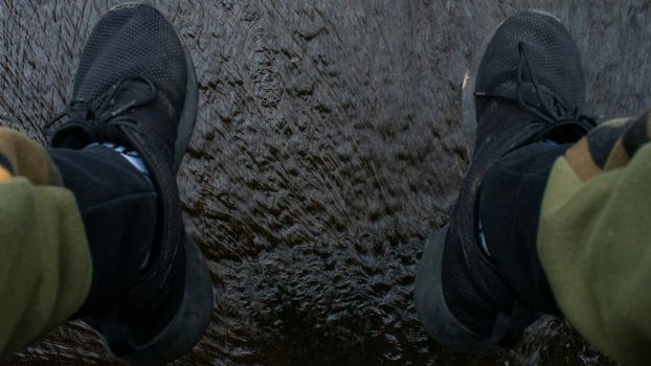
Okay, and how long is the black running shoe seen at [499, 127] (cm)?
I'd guess 28.0 centimetres.
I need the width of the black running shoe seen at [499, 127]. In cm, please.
I'd estimate 9.0 centimetres.
